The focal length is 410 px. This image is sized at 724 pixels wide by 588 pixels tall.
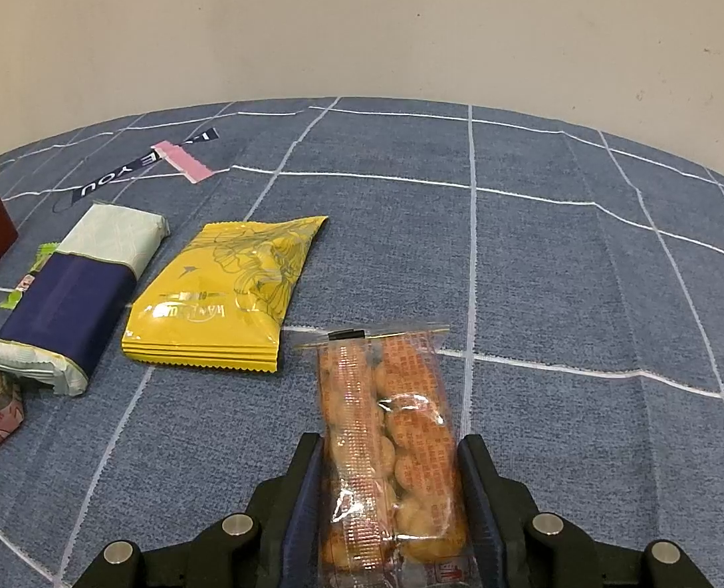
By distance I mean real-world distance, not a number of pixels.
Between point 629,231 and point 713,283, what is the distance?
0.205 ft

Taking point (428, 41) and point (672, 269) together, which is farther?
point (428, 41)

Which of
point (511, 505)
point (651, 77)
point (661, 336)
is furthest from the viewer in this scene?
point (651, 77)

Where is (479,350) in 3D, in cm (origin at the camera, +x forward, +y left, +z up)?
(15.0, -4.4, -2.1)

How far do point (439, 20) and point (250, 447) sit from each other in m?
0.363

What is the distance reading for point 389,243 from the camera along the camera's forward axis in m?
0.198

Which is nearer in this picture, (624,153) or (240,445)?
(240,445)

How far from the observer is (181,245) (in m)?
0.210

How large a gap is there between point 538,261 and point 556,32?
252mm

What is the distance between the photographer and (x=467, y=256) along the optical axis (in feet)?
0.622

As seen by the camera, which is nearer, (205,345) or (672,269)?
(205,345)

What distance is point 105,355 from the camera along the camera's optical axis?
0.518 feet

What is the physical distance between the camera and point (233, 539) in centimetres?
6.8

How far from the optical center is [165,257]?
0.204 m

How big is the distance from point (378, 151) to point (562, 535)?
258 millimetres

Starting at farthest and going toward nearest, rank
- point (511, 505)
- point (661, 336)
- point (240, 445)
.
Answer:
point (661, 336), point (240, 445), point (511, 505)

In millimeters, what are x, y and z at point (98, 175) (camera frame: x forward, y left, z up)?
(306, 238, 113)

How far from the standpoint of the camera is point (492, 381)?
140mm

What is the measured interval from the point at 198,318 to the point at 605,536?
0.162 m

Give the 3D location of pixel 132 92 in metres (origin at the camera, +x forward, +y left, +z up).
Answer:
(0.411, 0.287, 0.260)

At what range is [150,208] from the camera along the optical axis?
9.60 inches

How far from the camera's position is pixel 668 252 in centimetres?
19.4

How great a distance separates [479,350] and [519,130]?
0.242 meters
